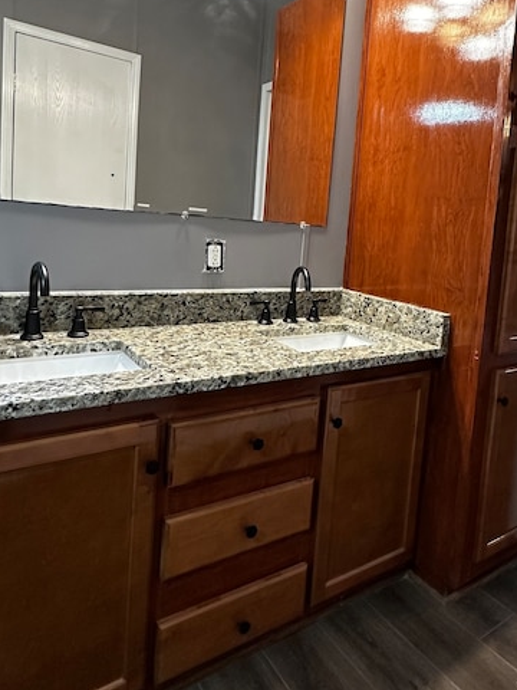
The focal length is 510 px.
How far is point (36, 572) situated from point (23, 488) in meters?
0.20

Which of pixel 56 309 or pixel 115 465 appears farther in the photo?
pixel 56 309

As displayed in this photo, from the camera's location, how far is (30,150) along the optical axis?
4.74 feet

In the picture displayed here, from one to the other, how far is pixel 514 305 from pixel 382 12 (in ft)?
4.02

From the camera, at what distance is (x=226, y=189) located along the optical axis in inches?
69.7

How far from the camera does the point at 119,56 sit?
1499mm

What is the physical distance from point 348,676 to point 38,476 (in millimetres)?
1072

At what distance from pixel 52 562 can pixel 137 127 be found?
1205mm

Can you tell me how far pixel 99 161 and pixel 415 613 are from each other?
180 cm

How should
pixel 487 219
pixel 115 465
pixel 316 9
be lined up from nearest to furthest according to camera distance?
pixel 115 465
pixel 487 219
pixel 316 9

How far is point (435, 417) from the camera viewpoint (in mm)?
1803

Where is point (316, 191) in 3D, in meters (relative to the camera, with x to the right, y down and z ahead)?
(0.24, -0.62, 1.96)

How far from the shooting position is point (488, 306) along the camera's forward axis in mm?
1569

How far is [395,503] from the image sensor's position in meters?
1.83

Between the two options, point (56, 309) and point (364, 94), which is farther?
point (364, 94)

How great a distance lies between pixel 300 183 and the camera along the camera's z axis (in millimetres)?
1920

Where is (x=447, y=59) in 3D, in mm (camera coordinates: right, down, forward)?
(640, -966, 1552)

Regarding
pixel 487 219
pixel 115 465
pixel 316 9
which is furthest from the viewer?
pixel 316 9

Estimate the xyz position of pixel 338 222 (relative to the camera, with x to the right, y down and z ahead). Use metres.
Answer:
(0.34, -0.52, 2.04)

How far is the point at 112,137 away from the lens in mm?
1540

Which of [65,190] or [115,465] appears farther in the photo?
[65,190]

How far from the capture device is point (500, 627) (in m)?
1.77

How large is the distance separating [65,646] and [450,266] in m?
1.46
